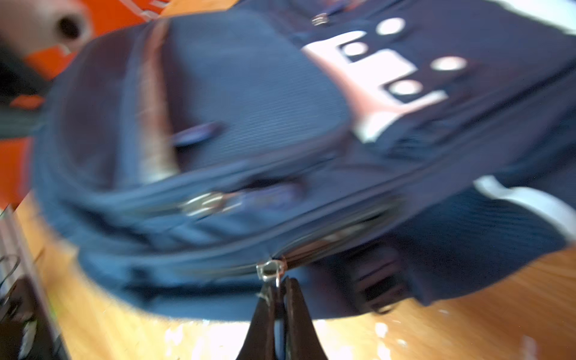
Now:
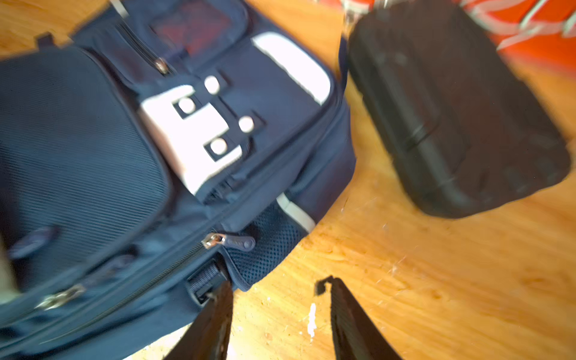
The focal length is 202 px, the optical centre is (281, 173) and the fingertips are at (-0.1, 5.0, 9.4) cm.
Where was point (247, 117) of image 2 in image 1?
[450, 57]
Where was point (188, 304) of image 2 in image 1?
[340, 296]
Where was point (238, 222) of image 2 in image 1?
[435, 192]
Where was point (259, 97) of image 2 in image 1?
[459, 40]
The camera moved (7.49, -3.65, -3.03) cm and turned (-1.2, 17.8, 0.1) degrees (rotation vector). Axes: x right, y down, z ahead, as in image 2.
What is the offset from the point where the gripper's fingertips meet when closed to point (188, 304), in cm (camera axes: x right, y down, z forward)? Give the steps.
Match in image 1: (340, 296)
Lens distortion: small
With the camera's turn undone = (340, 296) rotated by (1.2, -17.8, -0.1) degrees = (276, 286)
Shift in x = 276 - 188 = 88 px
Pixels from centre = 276 - 281 = -5 px
Depth = (focal length * move right - pixels from centre * move ahead) / shift = (202 * 7.49 - (-5) * (-3.03)) / 88 = (1512.98 - 15.15) / 88 = 1497.83 / 88 = 17.0 cm
Right of the camera: about -7.8 cm
Down from the camera: about 10.4 cm
Offset = (right, down, depth) - fingertips = (-7.8, 10.4, 17.0) - (-0.1, 5.0, 9.4) = (-7.7, 5.4, 7.6) cm
Between the fingers? no
